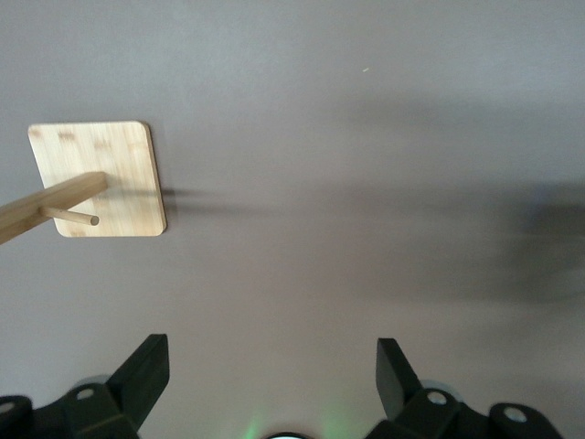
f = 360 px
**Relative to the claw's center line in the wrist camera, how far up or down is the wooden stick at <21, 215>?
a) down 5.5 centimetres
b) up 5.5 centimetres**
b

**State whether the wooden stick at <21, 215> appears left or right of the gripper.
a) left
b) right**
a

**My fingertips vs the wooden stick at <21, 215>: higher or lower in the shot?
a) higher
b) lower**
b

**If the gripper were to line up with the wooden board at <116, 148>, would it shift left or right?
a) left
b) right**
a

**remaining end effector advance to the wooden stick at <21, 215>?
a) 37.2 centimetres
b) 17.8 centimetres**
b

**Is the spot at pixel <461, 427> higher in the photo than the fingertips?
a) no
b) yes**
a

